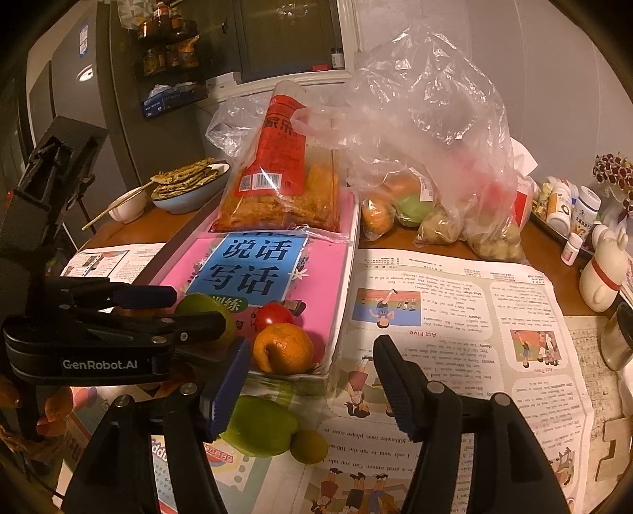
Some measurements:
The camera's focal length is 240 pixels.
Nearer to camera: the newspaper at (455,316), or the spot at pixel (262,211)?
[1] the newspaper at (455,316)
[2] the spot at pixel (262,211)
1
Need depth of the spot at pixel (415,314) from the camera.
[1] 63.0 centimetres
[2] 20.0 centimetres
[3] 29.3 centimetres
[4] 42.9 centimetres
2
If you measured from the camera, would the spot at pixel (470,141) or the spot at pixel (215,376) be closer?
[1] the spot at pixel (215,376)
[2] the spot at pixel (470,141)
1
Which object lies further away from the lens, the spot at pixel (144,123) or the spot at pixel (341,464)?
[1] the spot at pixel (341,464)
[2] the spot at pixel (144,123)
2
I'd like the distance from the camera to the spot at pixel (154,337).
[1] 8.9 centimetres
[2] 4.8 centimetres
1
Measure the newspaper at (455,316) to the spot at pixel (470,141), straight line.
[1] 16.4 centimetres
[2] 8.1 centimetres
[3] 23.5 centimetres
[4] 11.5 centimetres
1
